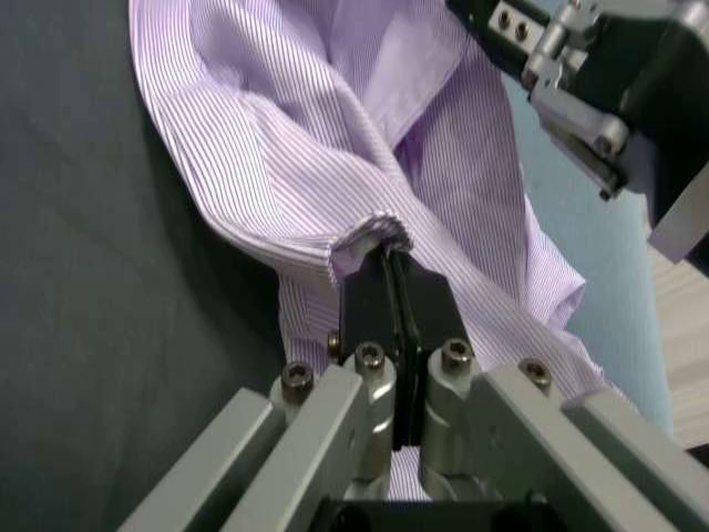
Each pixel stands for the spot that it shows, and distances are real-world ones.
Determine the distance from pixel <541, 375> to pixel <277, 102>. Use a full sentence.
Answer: A straight line from pixel <541, 375> to pixel <277, 102> would be 6.5 inches long.
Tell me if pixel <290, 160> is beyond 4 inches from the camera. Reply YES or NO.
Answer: YES
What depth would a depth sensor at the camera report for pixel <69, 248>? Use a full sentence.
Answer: Pixel <69, 248> sits 5.8 inches from the camera.
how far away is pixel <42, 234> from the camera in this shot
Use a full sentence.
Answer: From the lens, pixel <42, 234> is about 5.5 inches away.
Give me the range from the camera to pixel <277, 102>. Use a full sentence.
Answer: The depth at pixel <277, 102> is 7.7 inches.
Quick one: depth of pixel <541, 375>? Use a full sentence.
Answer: Pixel <541, 375> lies at roughly 3.4 inches from the camera.
